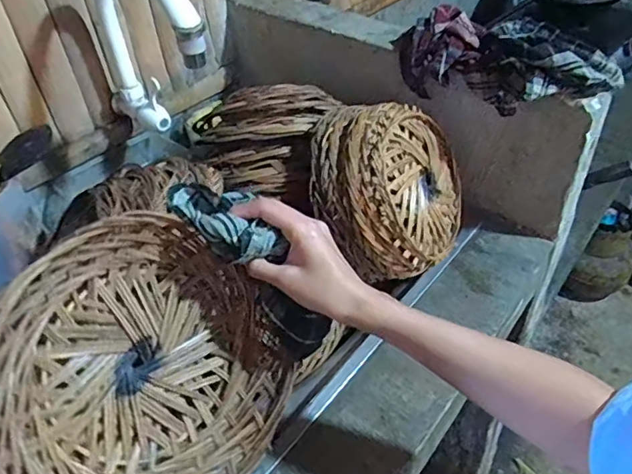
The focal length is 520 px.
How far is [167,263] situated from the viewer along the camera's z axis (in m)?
0.43

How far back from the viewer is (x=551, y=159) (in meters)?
0.62

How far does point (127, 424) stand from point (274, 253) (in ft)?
0.56

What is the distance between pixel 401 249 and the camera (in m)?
0.58

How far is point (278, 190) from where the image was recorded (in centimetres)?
62.3

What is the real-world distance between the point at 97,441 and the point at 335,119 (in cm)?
40.7

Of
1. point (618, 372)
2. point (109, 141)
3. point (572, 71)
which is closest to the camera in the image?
point (572, 71)

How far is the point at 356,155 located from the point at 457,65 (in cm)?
18.9

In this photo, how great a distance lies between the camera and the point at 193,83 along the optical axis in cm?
86.3

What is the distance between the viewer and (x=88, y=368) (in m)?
0.40

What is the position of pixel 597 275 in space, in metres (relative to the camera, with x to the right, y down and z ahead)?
(0.896, 0.123, 1.599)

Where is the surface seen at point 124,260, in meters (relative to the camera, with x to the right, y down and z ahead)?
(-0.146, 0.017, 0.410)

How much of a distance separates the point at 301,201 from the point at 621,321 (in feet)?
4.73

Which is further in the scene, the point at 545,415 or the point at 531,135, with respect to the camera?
the point at 531,135

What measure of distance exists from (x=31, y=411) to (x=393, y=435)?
0.32 meters

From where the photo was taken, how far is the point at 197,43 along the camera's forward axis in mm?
555

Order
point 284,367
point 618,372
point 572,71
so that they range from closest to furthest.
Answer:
point 284,367, point 572,71, point 618,372

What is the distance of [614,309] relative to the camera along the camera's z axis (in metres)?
1.64

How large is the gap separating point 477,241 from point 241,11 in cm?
52.2

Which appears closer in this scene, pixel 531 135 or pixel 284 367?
pixel 284 367

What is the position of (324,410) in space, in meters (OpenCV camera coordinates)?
(0.010, 0.176, 0.535)

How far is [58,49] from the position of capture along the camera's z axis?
27.34 inches

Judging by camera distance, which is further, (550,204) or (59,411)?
(550,204)
